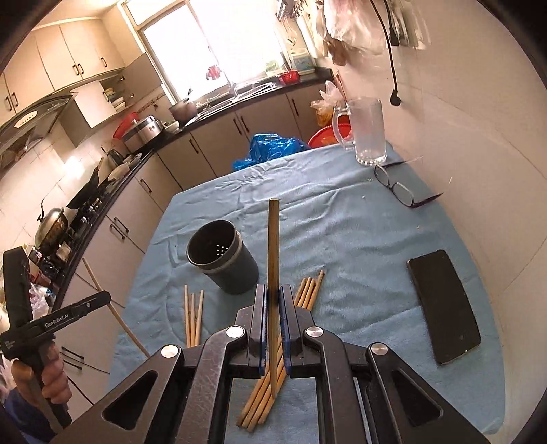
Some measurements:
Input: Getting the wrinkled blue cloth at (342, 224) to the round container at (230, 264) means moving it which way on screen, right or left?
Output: left
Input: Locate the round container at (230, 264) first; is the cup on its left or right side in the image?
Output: right
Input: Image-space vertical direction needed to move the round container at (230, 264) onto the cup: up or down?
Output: up
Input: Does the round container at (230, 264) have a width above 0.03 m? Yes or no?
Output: Yes
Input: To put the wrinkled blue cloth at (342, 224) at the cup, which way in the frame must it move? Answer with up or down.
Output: up
